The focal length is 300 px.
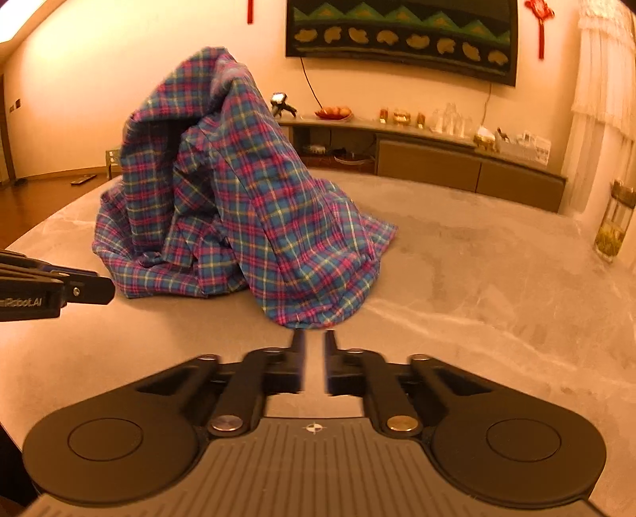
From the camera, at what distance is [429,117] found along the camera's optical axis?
5.259 ft

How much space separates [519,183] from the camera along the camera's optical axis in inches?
53.98

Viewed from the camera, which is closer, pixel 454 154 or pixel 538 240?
pixel 538 240

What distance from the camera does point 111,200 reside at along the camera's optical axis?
25.7 cm

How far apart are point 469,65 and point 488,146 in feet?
1.727

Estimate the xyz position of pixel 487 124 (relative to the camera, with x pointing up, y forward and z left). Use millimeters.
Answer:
(947, 1540, -1094)

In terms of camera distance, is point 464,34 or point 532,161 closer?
point 464,34

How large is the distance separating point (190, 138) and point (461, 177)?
1.558 metres

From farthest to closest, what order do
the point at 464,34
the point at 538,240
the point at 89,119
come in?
the point at 89,119
the point at 464,34
the point at 538,240

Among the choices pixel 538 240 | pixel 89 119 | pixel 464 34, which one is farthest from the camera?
pixel 89 119

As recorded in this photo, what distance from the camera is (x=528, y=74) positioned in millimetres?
1256

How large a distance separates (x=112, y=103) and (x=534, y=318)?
10.254 ft

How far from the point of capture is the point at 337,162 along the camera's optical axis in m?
1.615

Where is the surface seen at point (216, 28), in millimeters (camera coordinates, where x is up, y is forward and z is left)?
(1703, 1473, 729)

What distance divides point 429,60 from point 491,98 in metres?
0.488

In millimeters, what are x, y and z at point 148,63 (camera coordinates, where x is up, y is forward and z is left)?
(1682, 1669, 1388)

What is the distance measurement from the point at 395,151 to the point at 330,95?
24.72 inches

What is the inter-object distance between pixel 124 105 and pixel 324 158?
6.435 ft

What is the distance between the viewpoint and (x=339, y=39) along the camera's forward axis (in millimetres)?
1355

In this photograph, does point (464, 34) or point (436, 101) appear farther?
point (436, 101)

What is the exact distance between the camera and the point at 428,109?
158.5 centimetres

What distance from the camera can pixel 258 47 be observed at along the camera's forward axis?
1.538 m

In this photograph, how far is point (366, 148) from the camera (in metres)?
1.647
